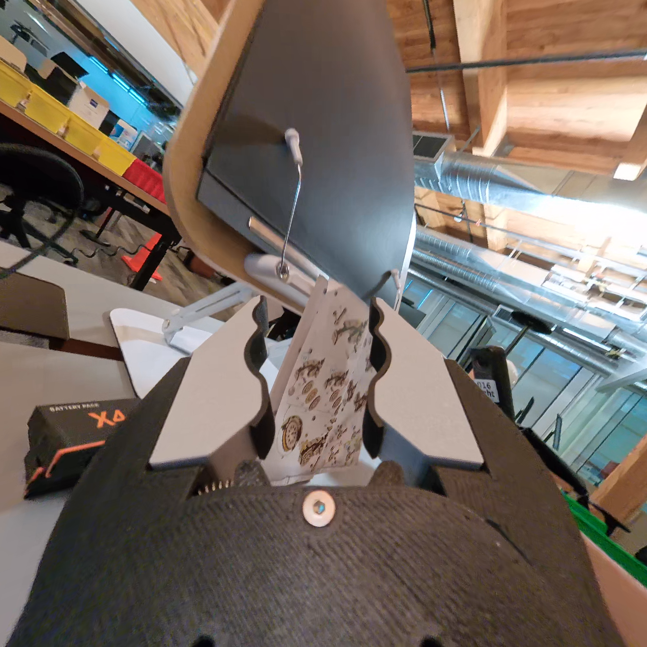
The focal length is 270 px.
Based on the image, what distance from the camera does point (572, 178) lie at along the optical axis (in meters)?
2.202

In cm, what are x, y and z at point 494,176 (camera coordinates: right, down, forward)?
(158.6, -136.4, 251.7)

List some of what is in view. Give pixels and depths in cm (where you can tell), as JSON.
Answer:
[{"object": "black battery pack box", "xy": [70, 441], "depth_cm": 12.0}, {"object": "leaflet", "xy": [325, 392], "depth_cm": 23.4}, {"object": "green bin", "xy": [602, 546]}]

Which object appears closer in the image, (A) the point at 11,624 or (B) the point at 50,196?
(A) the point at 11,624

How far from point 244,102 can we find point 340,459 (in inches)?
12.22

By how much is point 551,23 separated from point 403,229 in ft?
10.166

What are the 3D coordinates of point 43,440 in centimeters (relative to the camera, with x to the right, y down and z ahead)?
(-12.5, 5.2, 12.1)

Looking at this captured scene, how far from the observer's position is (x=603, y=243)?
311.2 centimetres

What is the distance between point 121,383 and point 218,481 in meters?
0.191

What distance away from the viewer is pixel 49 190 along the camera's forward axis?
1.453 metres

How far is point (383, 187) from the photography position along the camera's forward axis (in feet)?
1.056

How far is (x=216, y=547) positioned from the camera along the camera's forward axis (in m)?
0.045

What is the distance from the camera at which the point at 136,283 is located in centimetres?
166.2

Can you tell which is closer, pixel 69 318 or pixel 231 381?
pixel 231 381

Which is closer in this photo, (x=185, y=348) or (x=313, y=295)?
(x=313, y=295)

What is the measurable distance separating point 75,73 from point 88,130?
385.2cm

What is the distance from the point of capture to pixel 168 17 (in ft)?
14.001

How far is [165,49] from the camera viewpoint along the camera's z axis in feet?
15.410
